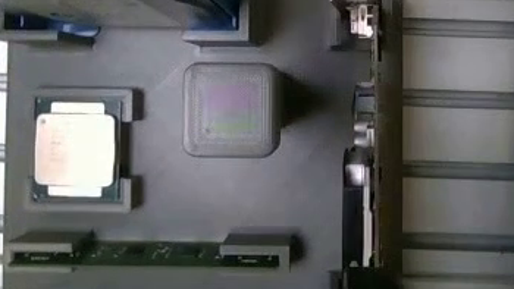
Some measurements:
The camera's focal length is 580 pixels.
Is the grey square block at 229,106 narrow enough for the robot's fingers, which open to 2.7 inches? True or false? true
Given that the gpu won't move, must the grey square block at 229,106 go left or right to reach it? right
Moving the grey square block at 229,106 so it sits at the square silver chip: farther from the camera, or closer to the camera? farther
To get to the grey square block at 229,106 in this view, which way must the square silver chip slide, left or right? right
